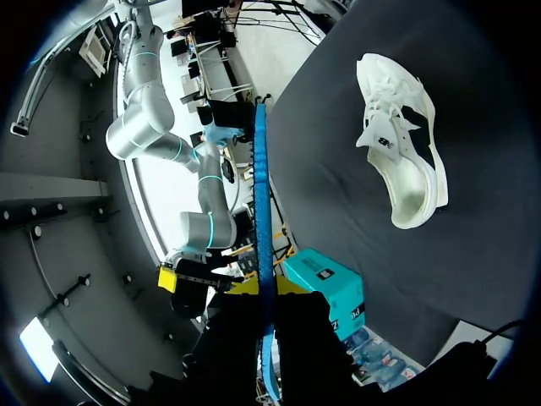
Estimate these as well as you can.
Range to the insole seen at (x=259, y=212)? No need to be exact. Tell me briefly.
It's roughly 8 centimetres from the lens.
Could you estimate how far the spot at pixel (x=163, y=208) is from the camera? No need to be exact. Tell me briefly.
Depth: 294 centimetres.
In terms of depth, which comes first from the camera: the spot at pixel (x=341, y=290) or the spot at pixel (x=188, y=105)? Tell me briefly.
That would be the spot at pixel (x=341, y=290).
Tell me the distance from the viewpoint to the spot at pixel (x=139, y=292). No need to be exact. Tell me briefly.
Depth: 243 centimetres.
